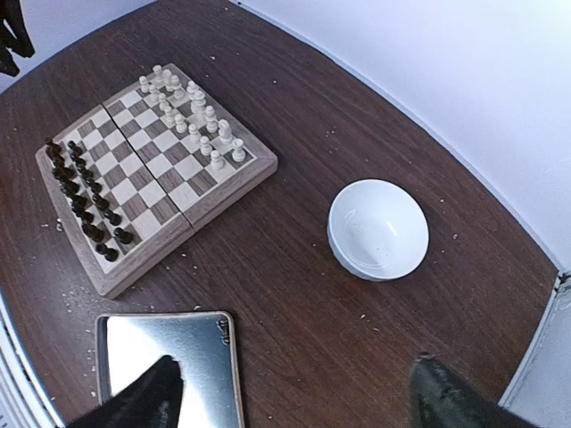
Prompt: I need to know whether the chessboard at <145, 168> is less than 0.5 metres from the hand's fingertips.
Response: yes

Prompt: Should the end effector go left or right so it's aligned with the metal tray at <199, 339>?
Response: left

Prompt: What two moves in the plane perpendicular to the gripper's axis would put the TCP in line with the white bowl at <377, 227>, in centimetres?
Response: right 11 centimetres, down 8 centimetres

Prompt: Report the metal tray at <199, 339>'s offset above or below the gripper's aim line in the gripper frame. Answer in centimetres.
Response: down 17 centimetres

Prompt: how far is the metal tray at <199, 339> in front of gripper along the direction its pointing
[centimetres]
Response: ~17 centimetres

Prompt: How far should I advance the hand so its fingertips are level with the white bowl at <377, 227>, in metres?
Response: ~0.27 metres

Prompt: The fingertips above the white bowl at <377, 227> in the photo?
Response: no

